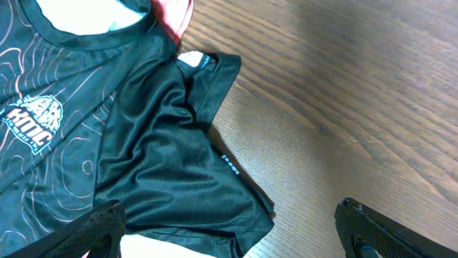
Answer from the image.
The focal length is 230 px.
If the sleeve located at <179, 165> were spun around to face directly toward the logo located at <28, 122>, which side of the picture would it be facing, right or left?
left
Suppose someone pokes the logo located at <28, 122> so it slides left in the picture; does it go away from the centre or toward the centre of the frame?
away from the centre
Suppose the gripper grabbed at its current spot and missed the sleeve located at <179, 165>; from the camera's view, was the sleeve located at <179, 165> to the left or right of the miss?
left
